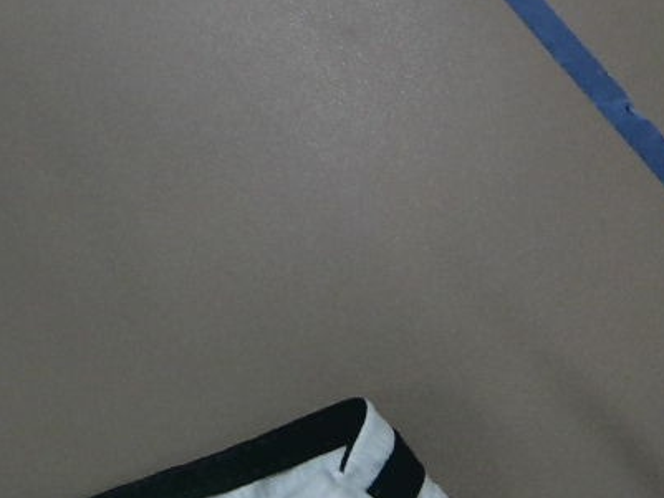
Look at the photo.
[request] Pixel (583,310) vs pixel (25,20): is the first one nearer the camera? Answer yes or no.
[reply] yes
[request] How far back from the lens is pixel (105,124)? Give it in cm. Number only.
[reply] 25.4
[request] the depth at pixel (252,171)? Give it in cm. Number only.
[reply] 24.6
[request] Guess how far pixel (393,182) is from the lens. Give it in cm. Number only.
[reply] 24.1
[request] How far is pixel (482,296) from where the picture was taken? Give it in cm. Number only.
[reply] 23.3
